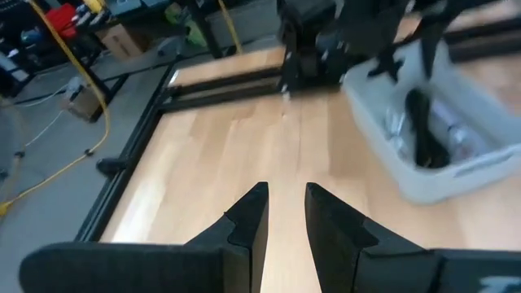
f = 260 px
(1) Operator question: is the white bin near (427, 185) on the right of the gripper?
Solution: Yes.
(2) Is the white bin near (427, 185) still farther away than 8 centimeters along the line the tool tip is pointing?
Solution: Yes.
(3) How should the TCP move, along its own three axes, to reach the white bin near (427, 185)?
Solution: 15.9 centimeters to the right / 7.2 centimeters down / 14.4 centimeters forward.
